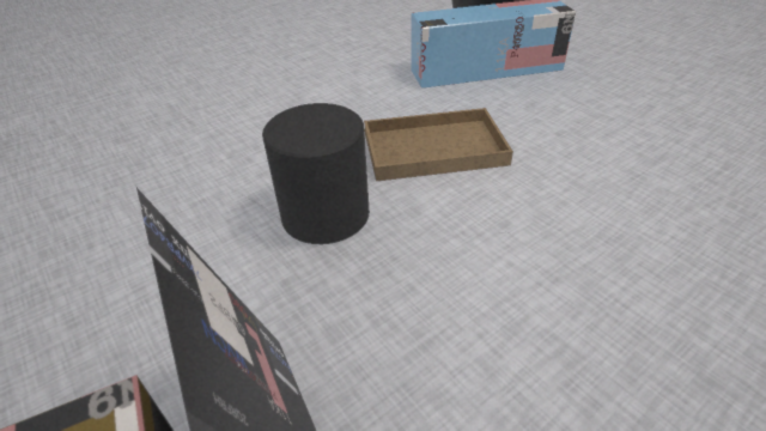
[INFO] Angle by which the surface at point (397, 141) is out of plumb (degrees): 90
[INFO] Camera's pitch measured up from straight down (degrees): 49
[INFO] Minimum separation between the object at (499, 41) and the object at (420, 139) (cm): 6.1
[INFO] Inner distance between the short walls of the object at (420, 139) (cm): 8.6
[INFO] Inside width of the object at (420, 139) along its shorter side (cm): 5.4
